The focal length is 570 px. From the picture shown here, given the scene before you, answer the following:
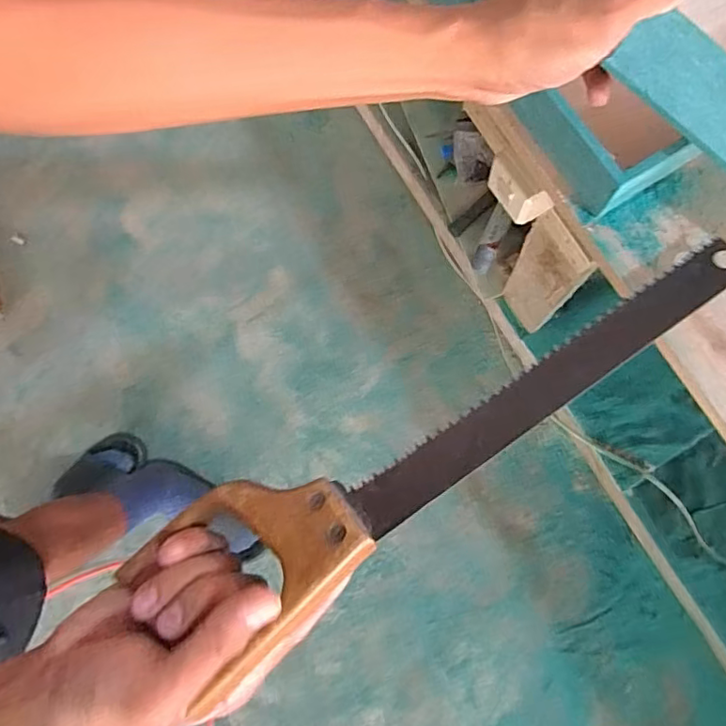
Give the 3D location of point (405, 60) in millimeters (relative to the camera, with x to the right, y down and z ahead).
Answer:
(21, -150, 266)

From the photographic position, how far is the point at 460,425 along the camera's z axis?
0.319 m

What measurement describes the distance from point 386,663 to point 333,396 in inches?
19.08

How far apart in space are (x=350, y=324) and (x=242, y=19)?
37.04 inches

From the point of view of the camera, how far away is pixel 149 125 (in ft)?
0.918

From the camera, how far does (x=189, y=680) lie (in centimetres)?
29.0

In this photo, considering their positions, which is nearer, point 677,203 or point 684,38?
point 684,38

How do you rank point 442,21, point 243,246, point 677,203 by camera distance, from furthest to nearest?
point 243,246
point 677,203
point 442,21

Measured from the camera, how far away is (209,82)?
261 mm

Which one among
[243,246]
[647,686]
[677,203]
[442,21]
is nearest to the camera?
[442,21]

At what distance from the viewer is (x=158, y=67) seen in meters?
0.251

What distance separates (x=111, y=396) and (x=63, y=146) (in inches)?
22.13

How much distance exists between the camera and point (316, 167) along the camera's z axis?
1222 mm

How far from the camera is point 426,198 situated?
39.76 inches

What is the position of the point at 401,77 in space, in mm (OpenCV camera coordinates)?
(20, -145, 273)

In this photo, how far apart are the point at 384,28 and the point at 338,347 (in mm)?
942

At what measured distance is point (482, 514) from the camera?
1.091 meters

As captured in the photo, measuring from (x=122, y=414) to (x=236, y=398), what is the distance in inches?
8.60

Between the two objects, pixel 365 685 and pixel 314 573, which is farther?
pixel 365 685

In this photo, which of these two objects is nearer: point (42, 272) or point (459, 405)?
point (459, 405)

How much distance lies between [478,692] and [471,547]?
246mm

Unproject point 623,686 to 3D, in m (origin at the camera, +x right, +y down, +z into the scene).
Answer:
(0.469, 0.569, 1.036)

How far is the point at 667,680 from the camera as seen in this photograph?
102.7 cm
